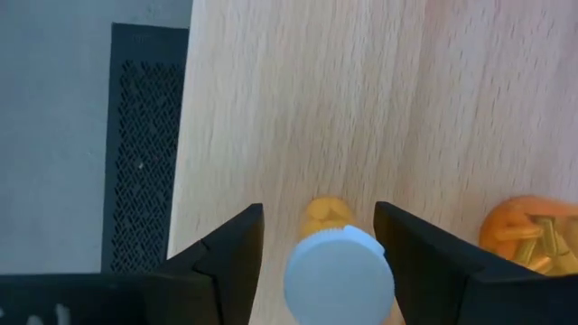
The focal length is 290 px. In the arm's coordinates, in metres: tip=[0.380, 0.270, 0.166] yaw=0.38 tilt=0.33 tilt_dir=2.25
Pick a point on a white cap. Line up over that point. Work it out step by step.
White cap: pixel (338, 272)
Spot straight below the gripper: (319, 216)
Error right in the image ~ 0.005 m
Error up in the image ~ -0.006 m
Image right, in the arm's axes = (cos(yaw), sin(yaw)) = (cos(0.38), sin(0.38)) = (0.929, 0.371)
Image up, in the arm's axes = (-sin(yaw), cos(yaw)) = (-0.371, 0.929)
Move = error right * image right + error up * image up = 0.005 * (0.929, 0.371) + (-0.006) * (-0.371, 0.929) = (0.007, -0.004) m
New position = tip + move = (0.380, 0.270) + (0.007, -0.004) = (0.387, 0.266) m
Length of the move = sqrt(0.007**2 + (-0.004)**2) = 0.008 m
Already lined up (within 0.02 m)? 0.008 < 0.02, so yes
